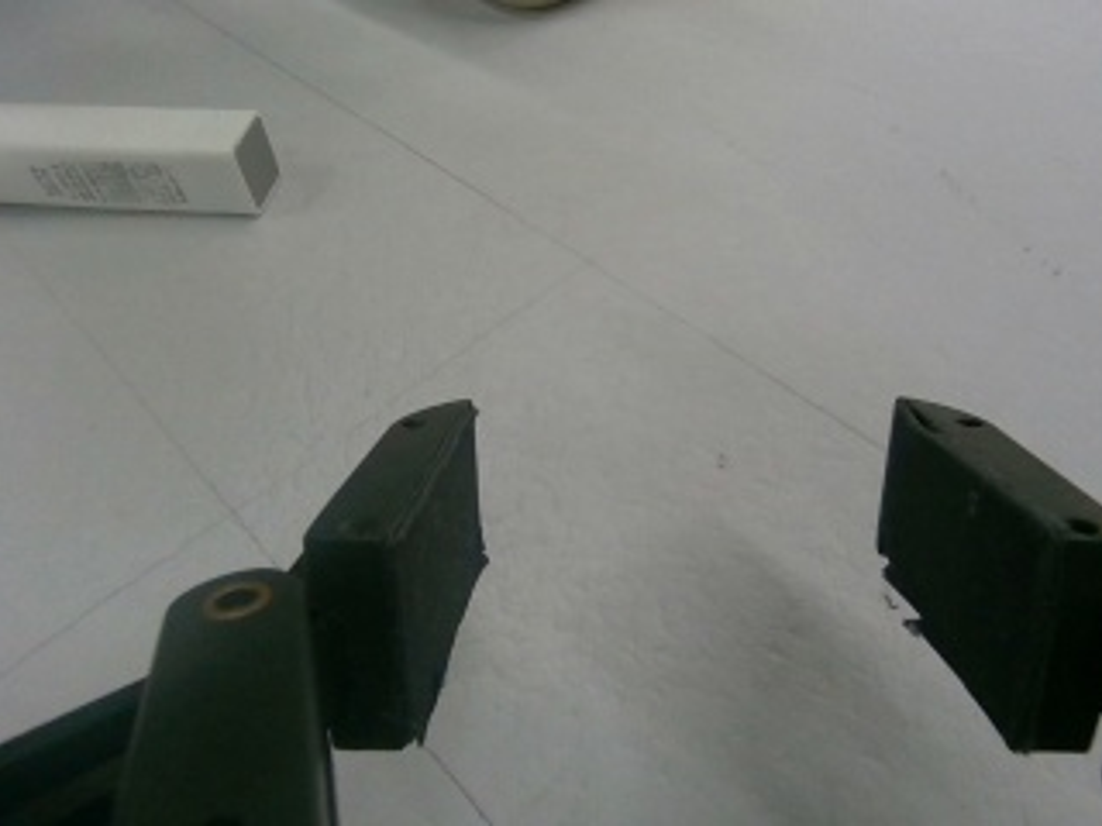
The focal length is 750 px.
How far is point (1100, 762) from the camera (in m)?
0.107
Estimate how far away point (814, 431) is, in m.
0.146
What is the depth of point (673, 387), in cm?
15.3
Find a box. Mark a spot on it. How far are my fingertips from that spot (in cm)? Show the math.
Where the fingertips would meet: at (674, 455), depth ≈ 11.2 cm
Box: at (77, 160), depth ≈ 17.6 cm
Ahead = object depth - fingertip depth = 17.6 - 11.2 = 6.4 cm
Right of the fingertips ≈ -13.6 cm
Down from the fingertips ≈ -6.6 cm
Distance = √(ahead² + right² + down²) = √(6.4² + (-13.6)² + (-6.6)²) = 16.4 cm
